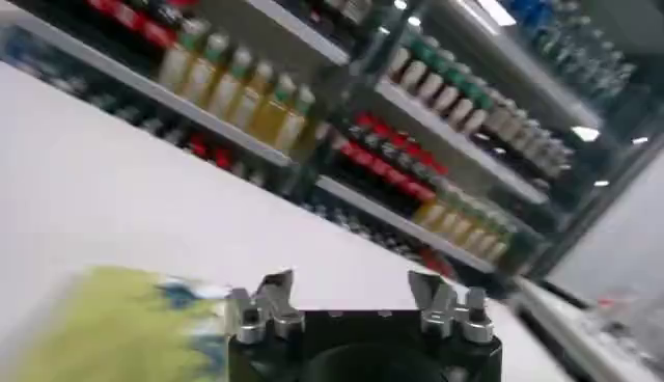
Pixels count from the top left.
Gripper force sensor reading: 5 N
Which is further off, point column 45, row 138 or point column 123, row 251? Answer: point column 45, row 138
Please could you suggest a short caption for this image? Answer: Robot gripper facing shelves of bottles
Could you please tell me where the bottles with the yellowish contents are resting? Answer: On the shelves
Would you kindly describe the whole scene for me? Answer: The view is tilted and blurry, showing shelves lined with rows of bottles behind a white surface. A crumpled-looking yellow-green item with blue and white patches lies on the surface at the lower left. The dark gripper is visible at the bottom edge, and bright lights shine near the top.
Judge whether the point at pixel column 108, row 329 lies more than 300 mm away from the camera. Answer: No.
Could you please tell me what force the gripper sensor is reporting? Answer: The gripper force sensor is reporting 5 N.
